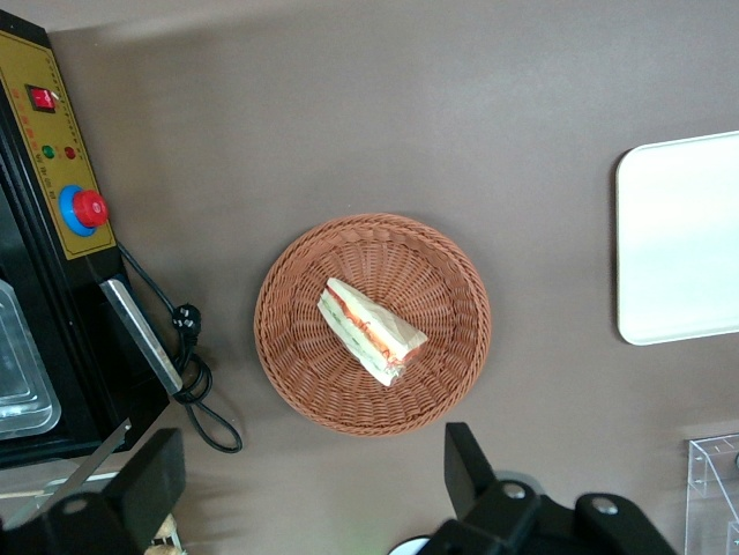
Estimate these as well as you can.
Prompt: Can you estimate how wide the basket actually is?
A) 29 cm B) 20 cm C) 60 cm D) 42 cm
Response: A

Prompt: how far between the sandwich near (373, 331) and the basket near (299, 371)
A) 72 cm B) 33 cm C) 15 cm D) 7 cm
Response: C

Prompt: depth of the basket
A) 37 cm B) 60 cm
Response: B

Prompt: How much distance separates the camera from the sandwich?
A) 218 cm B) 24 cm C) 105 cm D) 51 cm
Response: D

